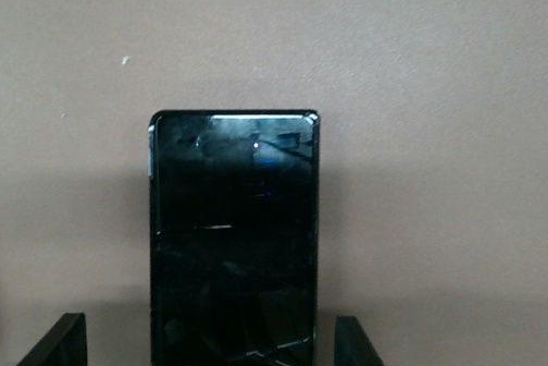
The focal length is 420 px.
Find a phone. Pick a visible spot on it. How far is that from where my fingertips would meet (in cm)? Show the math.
Where the fingertips would meet: at (211, 324), depth ~ 16.4 cm
Phone: at (233, 173), depth ~ 17.1 cm
Forward = object depth - fingertip depth = 17.1 - 16.4 = 0.7 cm
Right of the fingertips ~ 0.8 cm
Down from the fingertips ~ -5.9 cm
Distance = sqrt(forward**2 + right**2 + down**2) = sqrt(0.7**2 + 0.8**2 + (-5.9)**2) = 6.0 cm
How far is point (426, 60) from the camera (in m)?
0.17
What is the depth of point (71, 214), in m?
0.19
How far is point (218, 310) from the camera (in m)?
0.17
